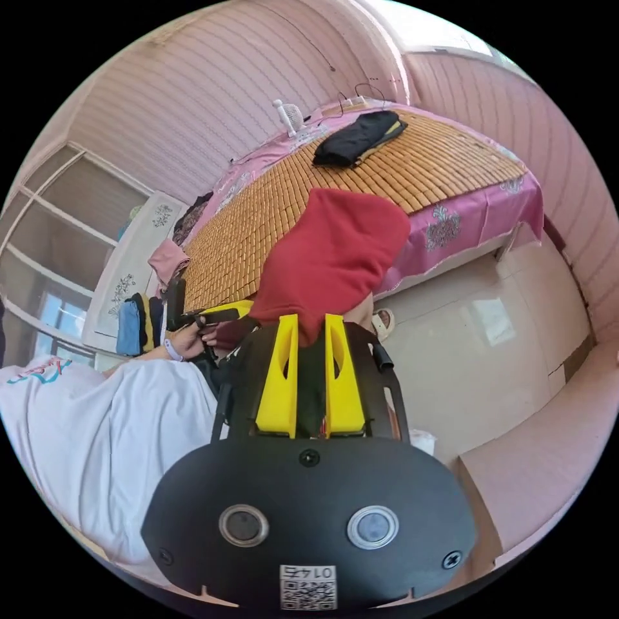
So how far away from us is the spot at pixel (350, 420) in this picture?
5.9 cm.

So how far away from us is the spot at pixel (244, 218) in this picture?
69.4 cm.

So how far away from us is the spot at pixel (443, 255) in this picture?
43.2 cm.

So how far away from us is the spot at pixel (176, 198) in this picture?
154.8 cm.

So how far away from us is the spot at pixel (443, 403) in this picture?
54.4 cm.

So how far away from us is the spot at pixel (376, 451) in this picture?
4.4 cm.

